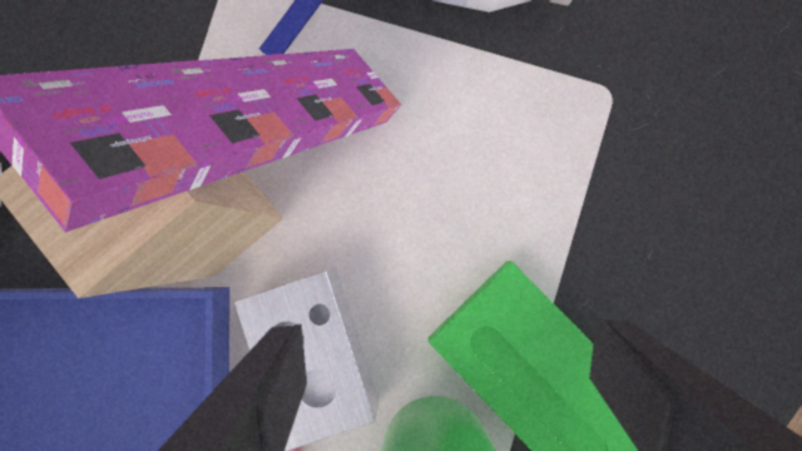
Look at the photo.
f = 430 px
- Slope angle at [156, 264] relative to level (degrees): 90 degrees
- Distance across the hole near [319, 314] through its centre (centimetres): 1.4 cm
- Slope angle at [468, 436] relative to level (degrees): 88 degrees
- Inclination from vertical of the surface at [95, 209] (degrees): 0 degrees
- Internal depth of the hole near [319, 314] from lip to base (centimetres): 2.0 cm
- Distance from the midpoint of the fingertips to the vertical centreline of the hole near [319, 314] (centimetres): 7.4 cm
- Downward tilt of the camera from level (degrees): 87 degrees
